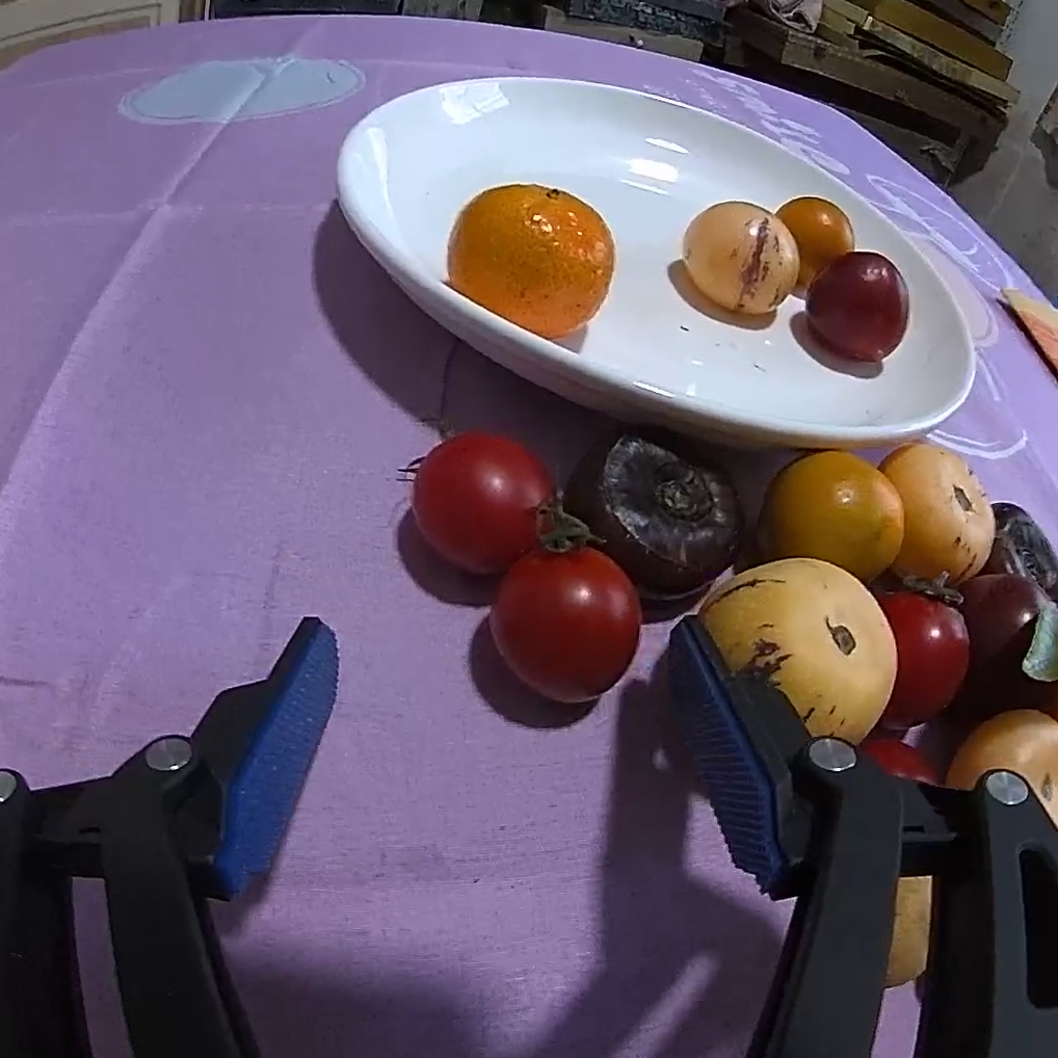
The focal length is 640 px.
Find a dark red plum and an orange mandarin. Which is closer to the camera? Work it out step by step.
Dark red plum: at (860, 305), depth ~ 19.5 cm
Orange mandarin: at (530, 258), depth ~ 15.9 cm
Depths: 15.9 < 19.5
Closer to the camera: orange mandarin
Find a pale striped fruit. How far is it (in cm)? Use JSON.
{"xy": [740, 258], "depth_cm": 20.0}
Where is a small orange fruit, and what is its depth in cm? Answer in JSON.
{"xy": [816, 237], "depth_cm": 22.2}
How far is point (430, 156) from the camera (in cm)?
24.5
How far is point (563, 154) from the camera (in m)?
0.287
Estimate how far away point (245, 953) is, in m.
0.083
